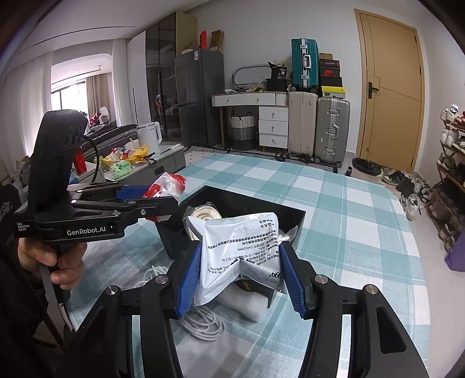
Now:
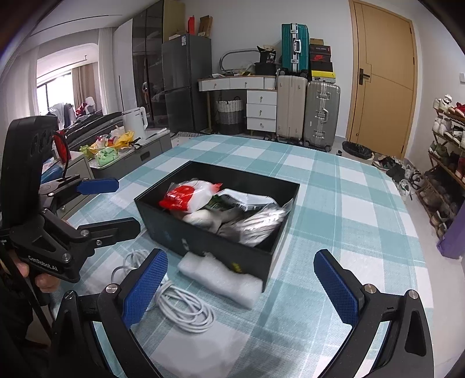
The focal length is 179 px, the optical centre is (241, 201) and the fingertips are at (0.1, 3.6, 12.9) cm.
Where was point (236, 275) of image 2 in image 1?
[245, 293]
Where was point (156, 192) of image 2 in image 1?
[174, 215]
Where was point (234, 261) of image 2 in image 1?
[244, 280]
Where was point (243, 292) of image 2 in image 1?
[251, 307]
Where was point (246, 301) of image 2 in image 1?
[253, 315]
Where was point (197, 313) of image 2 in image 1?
[210, 323]
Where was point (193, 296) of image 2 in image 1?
[206, 310]
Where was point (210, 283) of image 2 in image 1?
[222, 299]
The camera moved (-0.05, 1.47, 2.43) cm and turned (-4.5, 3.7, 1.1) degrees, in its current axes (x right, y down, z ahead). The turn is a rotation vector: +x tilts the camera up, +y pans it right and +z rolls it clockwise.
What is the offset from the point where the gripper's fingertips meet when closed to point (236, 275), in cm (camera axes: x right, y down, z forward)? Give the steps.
Same point in image 1: (245, 293)
Lens distortion: small
Without the rotation = (245, 293) rotated by (4.5, -3.7, -1.1) degrees = (235, 276)
Shift in x = 235 - 236 = -1 px, too small to triangulate
Estimated depth ≈ 16.2 cm
Right of the camera ≈ -0.5 cm
Down from the camera ≈ 7.2 cm
From the fingertips = (right, down, depth) - fingertips = (-0.5, 7.2, 16.2) - (0.1, 3.6, 12.9) = (-0.6, 3.6, 3.3) cm
Between the fingers? no
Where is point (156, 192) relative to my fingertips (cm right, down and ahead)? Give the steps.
Same point in image 1: (174, 215)
Lens distortion: too large to triangulate
Estimated depth ≈ 22.2 cm
Right of the camera ≈ -11.4 cm
Down from the camera ≈ -1.2 cm
From the fingertips = (right, down, depth) - fingertips = (-11.4, -1.2, 22.2) - (0.1, 3.6, 12.9) = (-11.5, -4.8, 9.3) cm
Between the fingers? no
